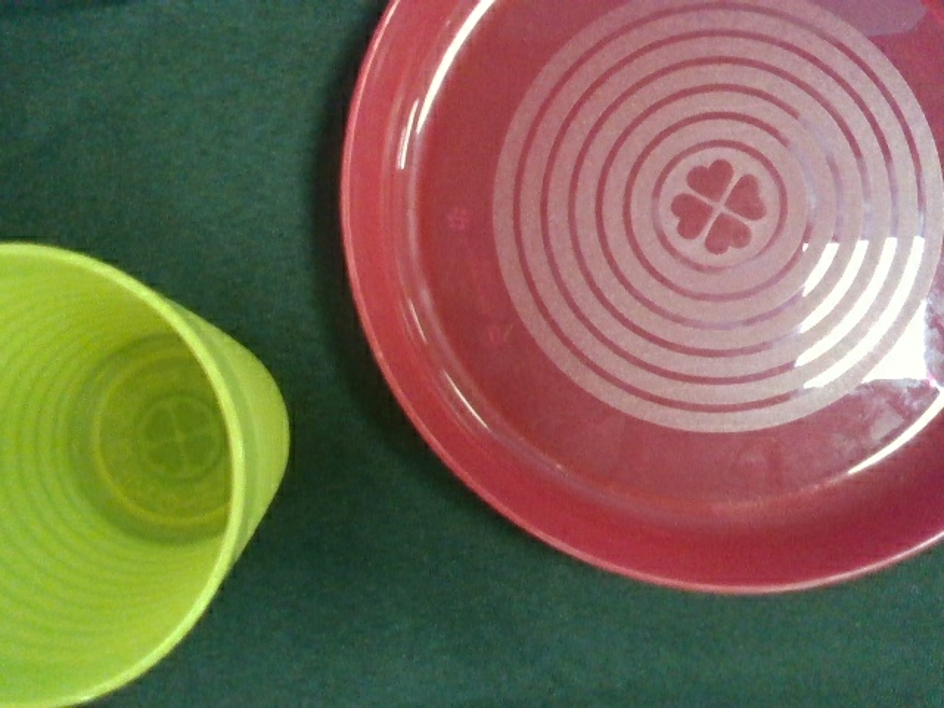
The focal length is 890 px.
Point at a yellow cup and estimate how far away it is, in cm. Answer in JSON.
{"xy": [145, 424], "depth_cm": 23.0}
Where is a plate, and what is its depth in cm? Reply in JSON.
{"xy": [643, 224], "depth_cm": 22.8}
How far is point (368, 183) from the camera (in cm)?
21.7
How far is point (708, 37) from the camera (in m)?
0.228
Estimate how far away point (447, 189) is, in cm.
22.9
